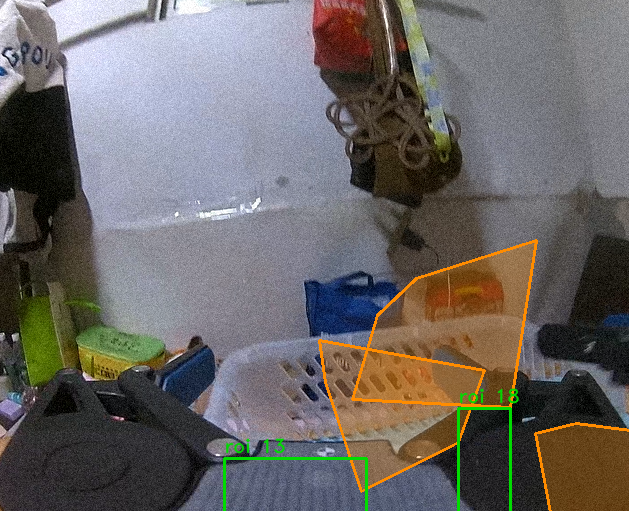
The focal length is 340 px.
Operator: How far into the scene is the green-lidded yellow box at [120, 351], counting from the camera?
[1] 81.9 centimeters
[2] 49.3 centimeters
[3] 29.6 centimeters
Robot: [1] 81.9 centimeters
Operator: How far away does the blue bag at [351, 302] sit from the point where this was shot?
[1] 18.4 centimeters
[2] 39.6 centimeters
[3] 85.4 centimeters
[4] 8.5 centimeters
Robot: [3] 85.4 centimeters
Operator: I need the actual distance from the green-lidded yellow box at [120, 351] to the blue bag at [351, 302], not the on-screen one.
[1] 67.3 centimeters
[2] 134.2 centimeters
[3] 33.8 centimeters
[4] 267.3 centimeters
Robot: [1] 67.3 centimeters
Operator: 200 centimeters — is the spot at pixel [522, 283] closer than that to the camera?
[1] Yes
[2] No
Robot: [1] Yes
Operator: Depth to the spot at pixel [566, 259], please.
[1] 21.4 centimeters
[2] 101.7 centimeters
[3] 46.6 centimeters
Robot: [2] 101.7 centimeters
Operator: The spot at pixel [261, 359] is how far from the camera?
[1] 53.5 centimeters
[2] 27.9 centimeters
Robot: [2] 27.9 centimeters
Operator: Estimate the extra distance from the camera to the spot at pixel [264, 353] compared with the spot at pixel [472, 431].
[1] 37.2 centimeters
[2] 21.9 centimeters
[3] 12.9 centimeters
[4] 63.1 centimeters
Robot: [2] 21.9 centimeters
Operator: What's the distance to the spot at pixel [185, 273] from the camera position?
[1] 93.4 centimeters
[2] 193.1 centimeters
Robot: [1] 93.4 centimeters
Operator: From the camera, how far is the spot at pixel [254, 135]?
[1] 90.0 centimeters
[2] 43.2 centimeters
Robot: [1] 90.0 centimeters
